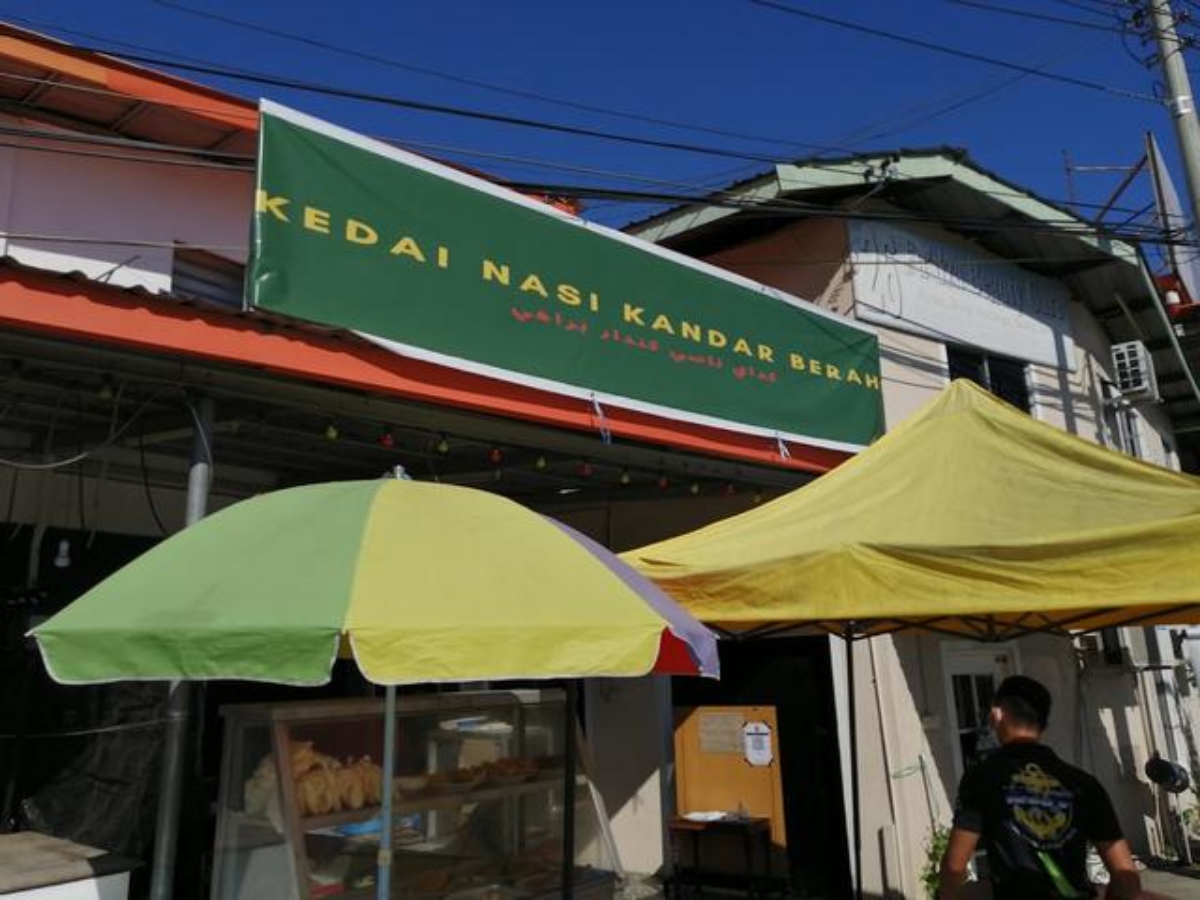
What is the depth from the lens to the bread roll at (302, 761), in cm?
414.1
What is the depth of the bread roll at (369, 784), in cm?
429.3
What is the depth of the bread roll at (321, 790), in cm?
411.1
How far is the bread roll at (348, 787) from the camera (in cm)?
422.7
